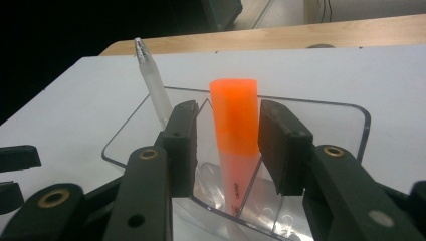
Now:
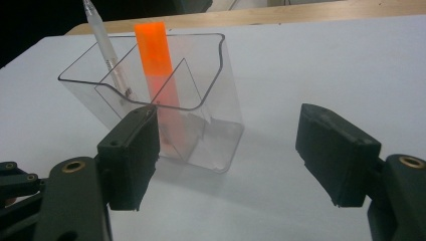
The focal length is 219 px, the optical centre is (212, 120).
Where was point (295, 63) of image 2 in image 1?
[399, 107]
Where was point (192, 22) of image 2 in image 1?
[238, 41]
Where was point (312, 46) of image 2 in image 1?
[420, 82]
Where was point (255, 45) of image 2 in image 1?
[331, 77]
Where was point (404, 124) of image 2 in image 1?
out of view
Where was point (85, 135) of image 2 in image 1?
hidden
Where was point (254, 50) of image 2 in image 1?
[331, 84]
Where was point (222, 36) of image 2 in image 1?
[363, 112]
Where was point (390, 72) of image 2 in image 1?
out of view
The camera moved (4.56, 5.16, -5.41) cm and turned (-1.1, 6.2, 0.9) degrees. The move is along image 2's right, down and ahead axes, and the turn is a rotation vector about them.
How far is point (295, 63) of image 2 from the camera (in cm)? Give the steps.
Same point in image 1: (399, 107)
Lens distortion: small
Corrected for the turn = (399, 107) rotated by (1.1, -6.2, -0.9) degrees = (361, 101)
Parallax in x = 361 - 295 = 66 px
Pixels from centre = 361 - 212 = 149 px
Depth = (focal length * move right - pixels from centre * move ahead) / parallax = (219 * 4.56 - 149 * (-5.41)) / 66 = (998.64 - (-806.09)) / 66 = 1804.73 / 66 = 27.3 cm
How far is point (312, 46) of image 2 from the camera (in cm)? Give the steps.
Same point in image 1: (420, 82)
Lens distortion: small
Corrected for the turn = (420, 82) rotated by (1.1, -6.2, -0.9) degrees = (379, 78)
Parallax in x = 379 - 312 = 67 px
Pixels from centre = 379 - 212 = 167 px
Depth = (focal length * move right - pixels from centre * move ahead) / parallax = (219 * 4.56 - 167 * (-5.41)) / 67 = (998.64 - (-903.47)) / 67 = 1902.11 / 67 = 28.4 cm
